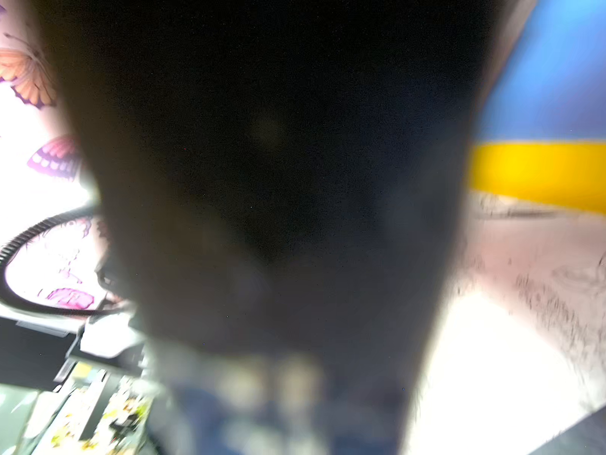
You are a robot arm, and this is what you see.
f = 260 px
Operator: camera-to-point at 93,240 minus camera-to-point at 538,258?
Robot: The point at 93,240 is farther by 16 inches.
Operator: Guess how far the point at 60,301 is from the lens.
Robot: About 27 inches.
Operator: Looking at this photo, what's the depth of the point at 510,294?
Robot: Roughly 11 inches from the viewpoint.
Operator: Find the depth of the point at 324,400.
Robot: Close to 3 inches.
